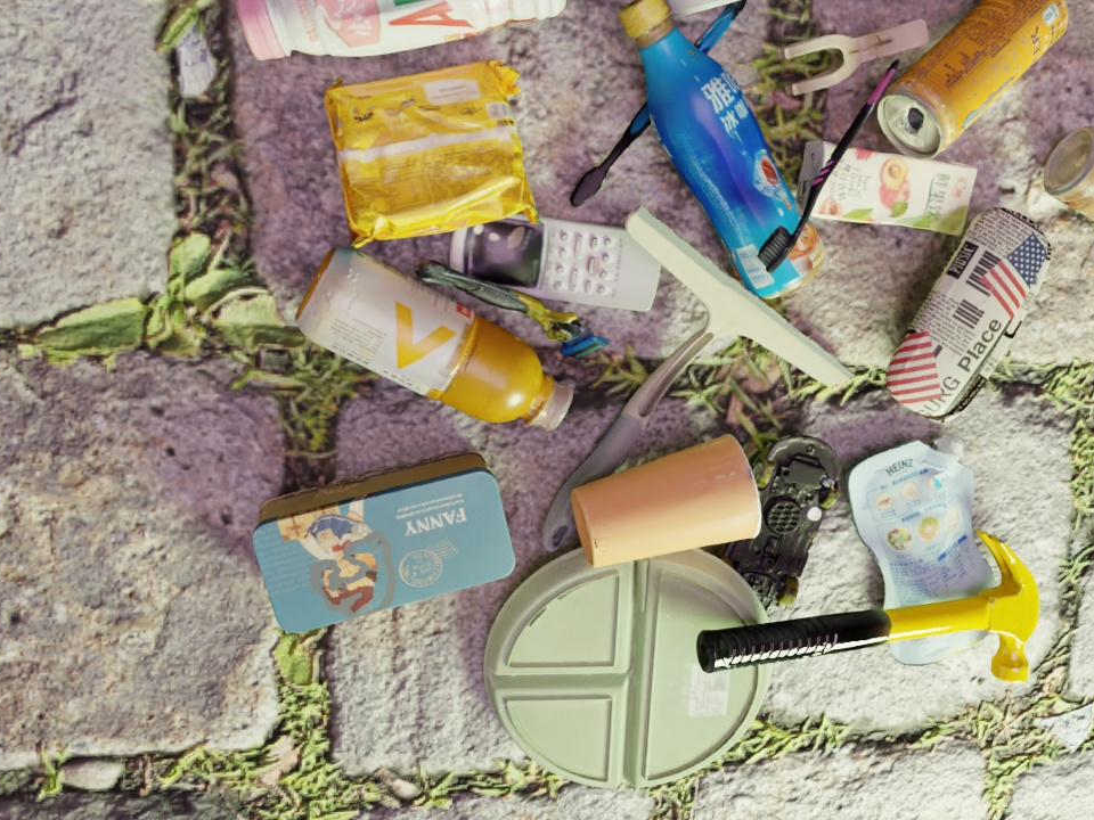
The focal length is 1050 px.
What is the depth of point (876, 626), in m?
0.80
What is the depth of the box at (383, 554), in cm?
74.3
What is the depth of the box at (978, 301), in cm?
78.8
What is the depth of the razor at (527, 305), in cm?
72.1
